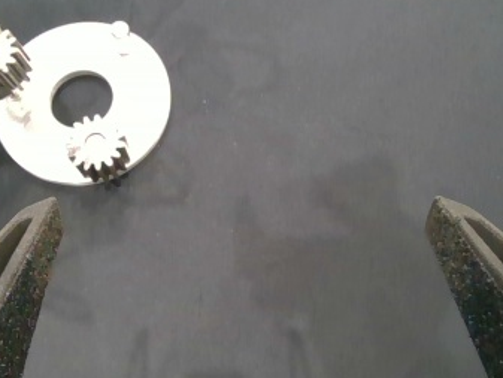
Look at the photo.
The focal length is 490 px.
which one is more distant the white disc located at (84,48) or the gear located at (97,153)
The white disc.
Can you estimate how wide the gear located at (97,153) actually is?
5.0 centimetres.
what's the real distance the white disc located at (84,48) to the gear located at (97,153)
11.0 centimetres.
